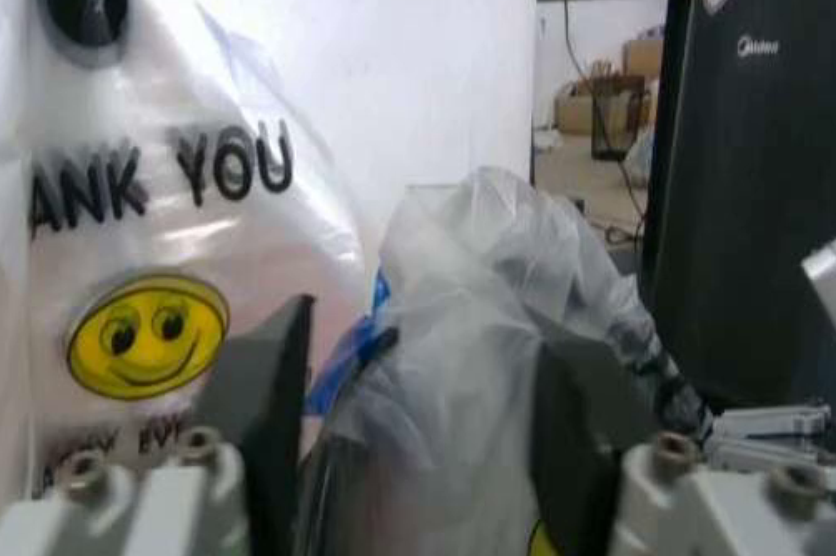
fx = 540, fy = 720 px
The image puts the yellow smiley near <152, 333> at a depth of three hundred ninety-three millimetres.
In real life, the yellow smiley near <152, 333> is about one hundred three millimetres long.
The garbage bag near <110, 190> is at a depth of three hundred seventy-four millimetres.
